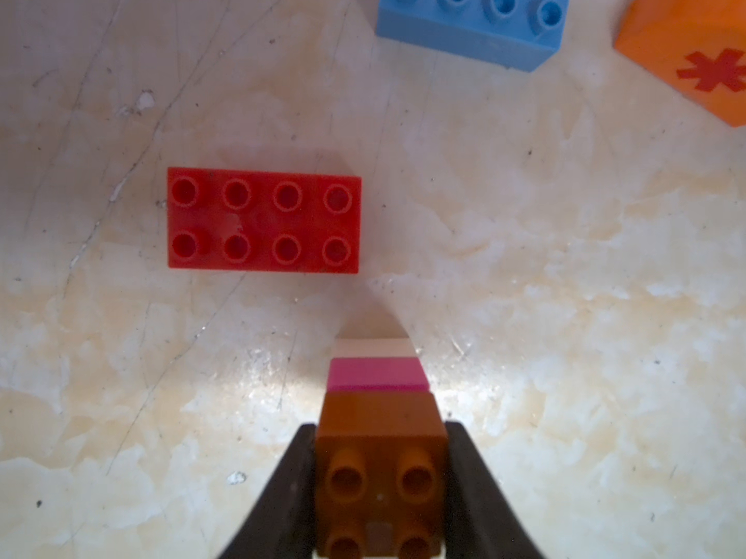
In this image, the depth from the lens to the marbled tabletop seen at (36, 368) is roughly 13 centimeters.
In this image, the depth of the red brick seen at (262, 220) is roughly 12 centimeters.
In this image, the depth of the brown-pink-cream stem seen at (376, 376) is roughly 11 centimeters.
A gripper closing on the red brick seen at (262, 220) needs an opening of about 3 centimeters.
